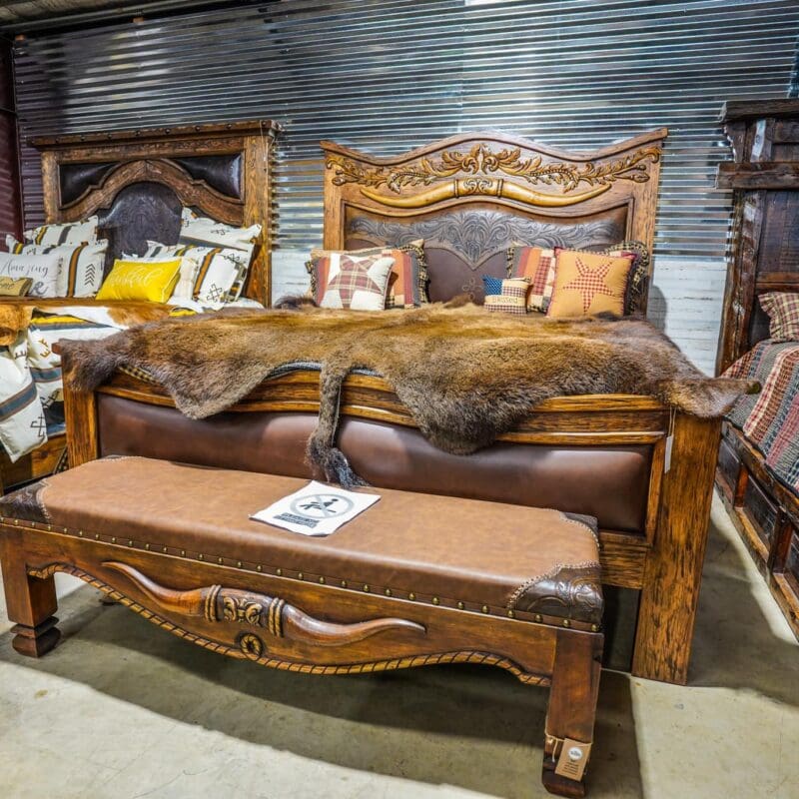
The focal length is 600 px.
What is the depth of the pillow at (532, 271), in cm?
317.8
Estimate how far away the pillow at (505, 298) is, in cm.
309.8
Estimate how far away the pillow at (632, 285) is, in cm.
318.0
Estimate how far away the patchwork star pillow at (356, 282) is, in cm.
321.7
